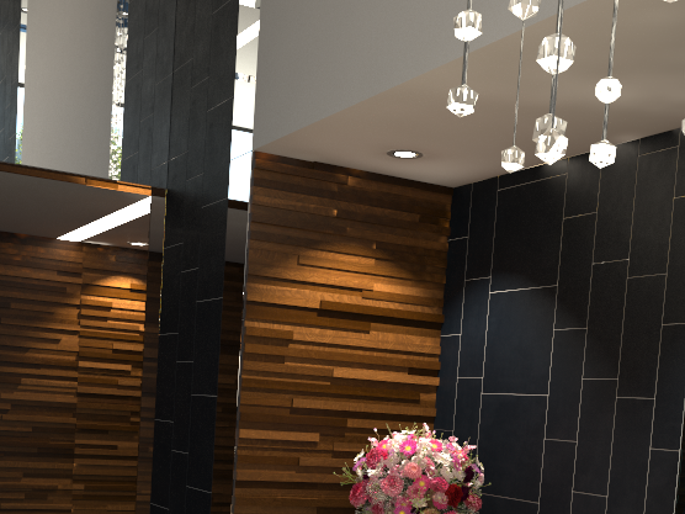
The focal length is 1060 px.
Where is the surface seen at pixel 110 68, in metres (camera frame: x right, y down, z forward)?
(-1.46, -1.14, 7.08)

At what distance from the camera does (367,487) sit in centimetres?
529

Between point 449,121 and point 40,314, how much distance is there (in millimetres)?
5551

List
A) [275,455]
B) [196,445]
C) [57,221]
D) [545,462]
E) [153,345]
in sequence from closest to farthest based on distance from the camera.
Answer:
[545,462] < [275,455] < [196,445] < [153,345] < [57,221]

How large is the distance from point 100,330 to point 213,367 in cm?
396

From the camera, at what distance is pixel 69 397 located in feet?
31.5

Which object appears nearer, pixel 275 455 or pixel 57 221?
pixel 275 455

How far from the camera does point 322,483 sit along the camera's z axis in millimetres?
5989

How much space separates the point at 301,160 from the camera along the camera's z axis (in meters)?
6.12

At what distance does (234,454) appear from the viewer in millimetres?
5763

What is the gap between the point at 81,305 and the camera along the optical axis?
977 cm

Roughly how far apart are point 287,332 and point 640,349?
1.94 meters

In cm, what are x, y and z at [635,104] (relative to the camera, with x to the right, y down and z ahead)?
(122, -61, 473)

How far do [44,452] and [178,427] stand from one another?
3.40m

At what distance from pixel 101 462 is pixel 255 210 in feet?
15.2

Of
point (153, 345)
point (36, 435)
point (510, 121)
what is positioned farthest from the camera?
point (36, 435)

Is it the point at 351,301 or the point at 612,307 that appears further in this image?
the point at 351,301

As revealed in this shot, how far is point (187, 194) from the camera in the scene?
6.82 m

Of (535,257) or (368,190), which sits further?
(368,190)

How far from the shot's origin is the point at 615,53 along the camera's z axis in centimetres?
415

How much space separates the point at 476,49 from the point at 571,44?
285 centimetres

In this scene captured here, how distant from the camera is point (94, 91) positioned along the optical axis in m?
7.01

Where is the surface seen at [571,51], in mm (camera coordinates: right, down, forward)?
(282, -245, 1413)
